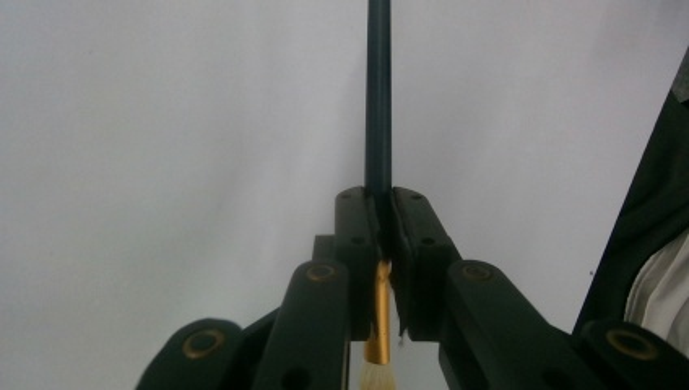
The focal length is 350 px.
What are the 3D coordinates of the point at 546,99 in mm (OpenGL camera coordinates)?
(113, 53, -195)

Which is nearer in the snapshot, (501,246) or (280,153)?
(280,153)

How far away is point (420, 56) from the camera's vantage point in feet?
0.596

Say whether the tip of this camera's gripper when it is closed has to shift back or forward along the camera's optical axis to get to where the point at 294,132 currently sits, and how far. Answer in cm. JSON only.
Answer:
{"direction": "forward", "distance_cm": 5.5}

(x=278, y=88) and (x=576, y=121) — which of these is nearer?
(x=278, y=88)

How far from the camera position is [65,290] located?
14.5 cm

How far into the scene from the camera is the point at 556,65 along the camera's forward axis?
19.7cm

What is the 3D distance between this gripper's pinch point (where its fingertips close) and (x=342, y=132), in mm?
71

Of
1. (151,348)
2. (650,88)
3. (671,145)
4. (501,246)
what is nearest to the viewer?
(151,348)

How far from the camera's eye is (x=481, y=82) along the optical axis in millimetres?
188

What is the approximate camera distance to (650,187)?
301 mm

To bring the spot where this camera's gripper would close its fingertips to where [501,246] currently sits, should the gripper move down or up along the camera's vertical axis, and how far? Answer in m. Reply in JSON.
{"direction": "down", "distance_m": 0.021}

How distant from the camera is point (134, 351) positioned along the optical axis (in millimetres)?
148

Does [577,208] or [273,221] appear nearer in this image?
[273,221]

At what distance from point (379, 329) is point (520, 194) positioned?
134 millimetres

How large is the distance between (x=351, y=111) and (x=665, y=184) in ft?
1.001

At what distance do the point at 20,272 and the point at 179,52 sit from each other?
0.370 ft

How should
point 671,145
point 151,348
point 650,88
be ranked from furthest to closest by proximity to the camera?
point 671,145 → point 650,88 → point 151,348

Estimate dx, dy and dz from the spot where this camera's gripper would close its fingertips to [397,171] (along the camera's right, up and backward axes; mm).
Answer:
(16, 18, -64)

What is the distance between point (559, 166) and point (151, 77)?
0.213m

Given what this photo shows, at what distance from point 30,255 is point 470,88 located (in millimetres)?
217

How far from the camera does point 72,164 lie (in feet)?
0.484

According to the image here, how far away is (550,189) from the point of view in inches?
7.59

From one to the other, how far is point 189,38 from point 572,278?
0.764 ft

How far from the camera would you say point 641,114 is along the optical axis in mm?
206

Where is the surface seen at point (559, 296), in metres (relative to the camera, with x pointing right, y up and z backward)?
(0.119, -0.056, -0.191)

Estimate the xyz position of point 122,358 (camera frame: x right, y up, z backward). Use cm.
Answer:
(-9.3, -6.9, -14.7)
